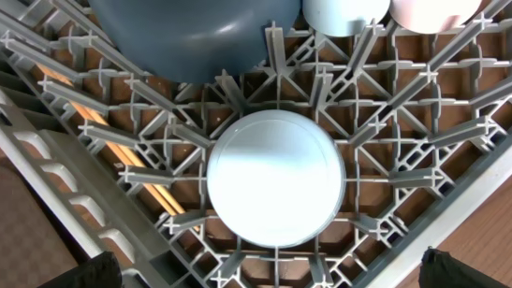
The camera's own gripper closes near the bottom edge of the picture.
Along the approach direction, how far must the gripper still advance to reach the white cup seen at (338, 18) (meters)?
0.205 m
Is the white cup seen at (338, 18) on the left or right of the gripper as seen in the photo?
right
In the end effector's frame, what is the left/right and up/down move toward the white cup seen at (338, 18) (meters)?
right: 0.060 m / up: 0.079 m
